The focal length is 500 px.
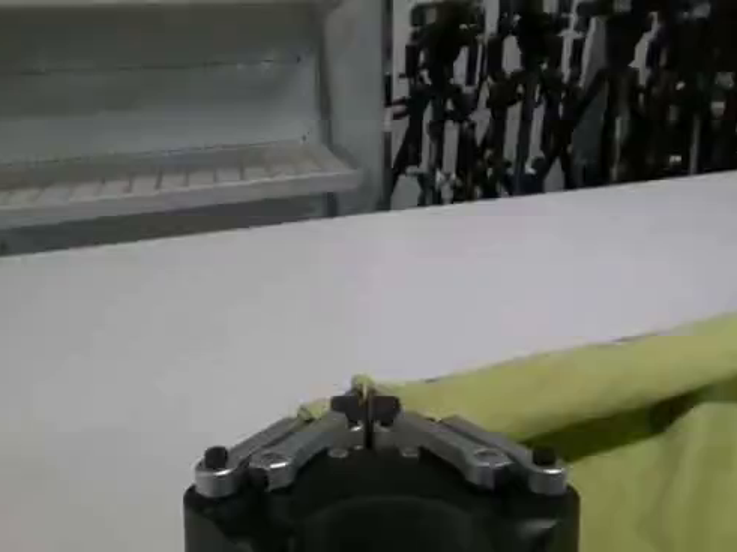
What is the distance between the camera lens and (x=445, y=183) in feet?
3.950

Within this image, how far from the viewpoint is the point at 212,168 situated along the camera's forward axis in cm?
109.3

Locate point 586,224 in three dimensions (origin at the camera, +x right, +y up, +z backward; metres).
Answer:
(0.243, 0.058, -0.573)

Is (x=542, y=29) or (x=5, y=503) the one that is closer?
(x=5, y=503)

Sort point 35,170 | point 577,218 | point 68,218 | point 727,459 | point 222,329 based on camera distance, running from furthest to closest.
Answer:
point 35,170 > point 68,218 > point 577,218 > point 222,329 > point 727,459

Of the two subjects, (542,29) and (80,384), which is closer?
(80,384)

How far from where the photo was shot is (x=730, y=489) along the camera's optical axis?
242 millimetres

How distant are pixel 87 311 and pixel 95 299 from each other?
0.022 metres

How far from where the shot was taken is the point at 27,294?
0.421 metres

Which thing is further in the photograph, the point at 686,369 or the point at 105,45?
the point at 105,45

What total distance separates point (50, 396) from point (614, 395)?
33.2 cm

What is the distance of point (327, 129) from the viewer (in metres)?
1.278

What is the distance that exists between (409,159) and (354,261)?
88.8 cm

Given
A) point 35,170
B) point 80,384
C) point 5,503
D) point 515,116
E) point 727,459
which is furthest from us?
point 515,116

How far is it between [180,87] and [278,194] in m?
0.460

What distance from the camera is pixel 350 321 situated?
382 millimetres

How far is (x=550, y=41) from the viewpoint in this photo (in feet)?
4.086

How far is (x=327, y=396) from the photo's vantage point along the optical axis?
30.0 centimetres

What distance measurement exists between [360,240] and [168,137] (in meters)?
0.929

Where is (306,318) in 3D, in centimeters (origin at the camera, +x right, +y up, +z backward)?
(-4.9, -3.3, -38.4)

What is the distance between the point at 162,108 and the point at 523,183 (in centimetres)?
95.2

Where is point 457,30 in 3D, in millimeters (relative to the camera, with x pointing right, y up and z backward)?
(188, 526, -1079)

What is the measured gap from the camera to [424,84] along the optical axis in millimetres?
1214
